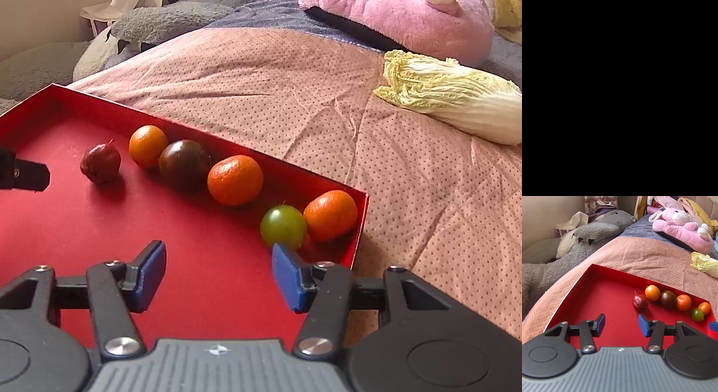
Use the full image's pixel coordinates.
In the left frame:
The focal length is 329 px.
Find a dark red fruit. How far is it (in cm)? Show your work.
Location: (101, 163)
Opposite edges: (94, 147), (110, 184)
Apparent size = √((110 − 94)² + (184 − 147)²) = 40 px
Physical size ≈ 3.2 cm
Distance = focal length × physical size / apparent size = 329 × 3.2 / 40 = 26.3 cm
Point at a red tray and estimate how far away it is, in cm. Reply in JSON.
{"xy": [2, 230], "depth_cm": 21.7}
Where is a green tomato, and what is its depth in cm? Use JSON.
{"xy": [282, 227], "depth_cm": 20.5}
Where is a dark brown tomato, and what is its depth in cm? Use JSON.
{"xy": [184, 164], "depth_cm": 24.1}
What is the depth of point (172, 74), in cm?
37.9
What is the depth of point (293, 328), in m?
0.18
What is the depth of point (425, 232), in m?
0.22
